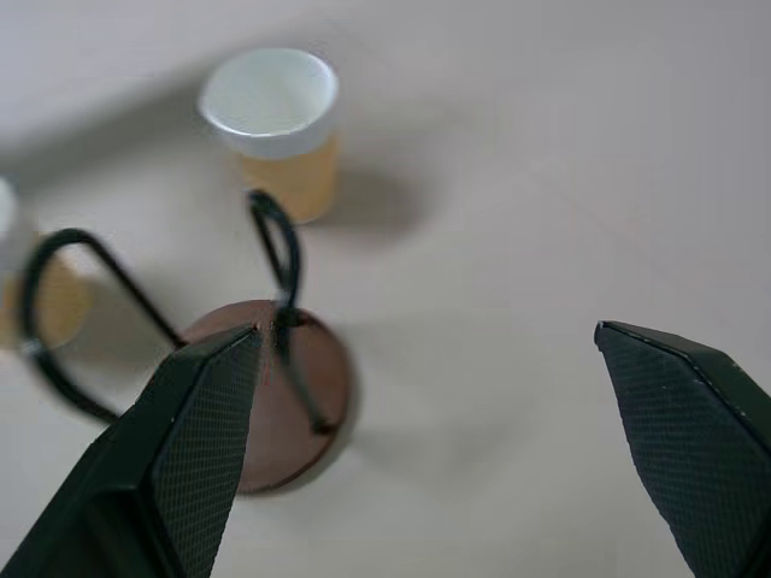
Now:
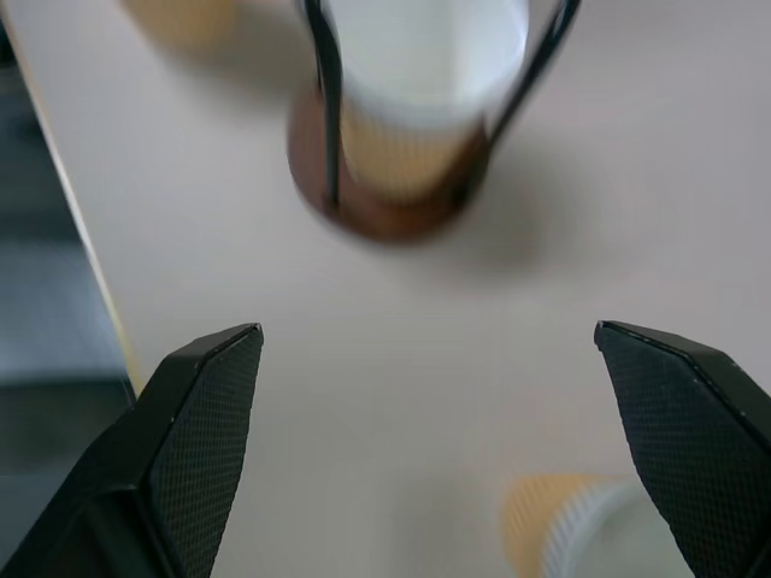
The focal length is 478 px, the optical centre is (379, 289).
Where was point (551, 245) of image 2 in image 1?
[434, 446]
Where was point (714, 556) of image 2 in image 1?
on the gripper
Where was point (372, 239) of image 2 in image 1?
[252, 499]
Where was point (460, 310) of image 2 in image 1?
[359, 550]
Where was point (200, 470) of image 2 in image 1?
on the gripper
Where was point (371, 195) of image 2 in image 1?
hidden
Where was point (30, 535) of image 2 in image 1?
on the gripper
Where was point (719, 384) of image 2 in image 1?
on the gripper
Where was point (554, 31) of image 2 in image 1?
moved
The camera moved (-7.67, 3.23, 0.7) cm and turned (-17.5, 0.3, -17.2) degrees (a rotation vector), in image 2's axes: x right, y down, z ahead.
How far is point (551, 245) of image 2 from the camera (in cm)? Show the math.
In image 1: (434, 446)
Lens distortion: small
Corrected for the turn = (434, 446) rotated by (17.5, -0.3, 17.2) degrees = (403, 305)
Disparity in x = 403 - 551 = -148 px
Pixels from centre = 403 - 379 = 24 px
Depth = (focal length · move right - pixels from centre · move ahead) / disparity = (478 · (-7.67) - 24 · 0.7) / (-148) = (-3666.26 - 16.8) / (-148) = -3683.06 / (-148) = 24.9 cm
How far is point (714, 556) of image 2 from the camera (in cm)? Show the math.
In image 1: it moves with the camera, so can't triangulate
Depth by eye ≈ 6.7 cm
